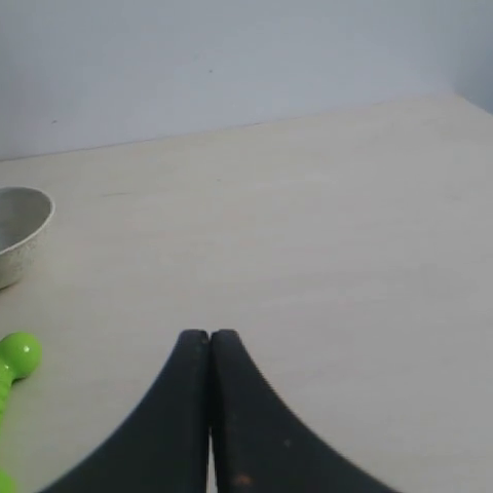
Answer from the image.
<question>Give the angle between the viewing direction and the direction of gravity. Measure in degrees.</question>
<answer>55 deg.</answer>
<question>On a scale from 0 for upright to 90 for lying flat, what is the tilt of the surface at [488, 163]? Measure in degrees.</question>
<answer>90 deg.</answer>
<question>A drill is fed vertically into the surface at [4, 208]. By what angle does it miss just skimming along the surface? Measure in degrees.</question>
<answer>23 deg.</answer>
